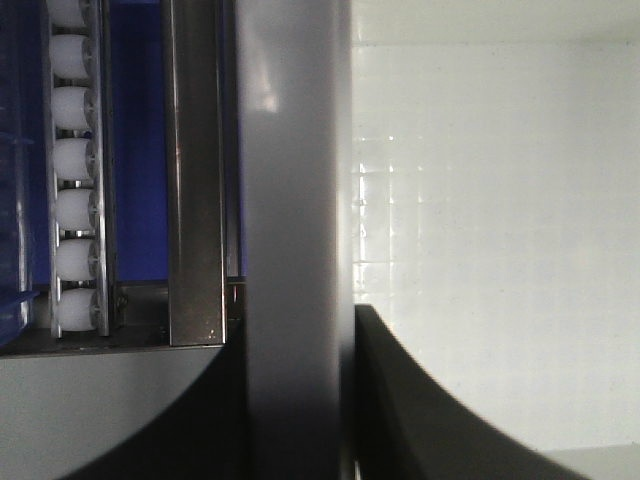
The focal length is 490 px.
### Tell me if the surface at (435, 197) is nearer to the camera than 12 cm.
Nope

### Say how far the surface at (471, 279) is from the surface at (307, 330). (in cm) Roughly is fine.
Just about 24 cm.

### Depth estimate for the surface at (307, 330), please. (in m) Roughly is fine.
That's 0.08 m.

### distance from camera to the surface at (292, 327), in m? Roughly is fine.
Depth: 0.08 m.

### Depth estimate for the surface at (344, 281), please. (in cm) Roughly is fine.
8 cm.

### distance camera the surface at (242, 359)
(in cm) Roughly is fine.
It's about 9 cm away.

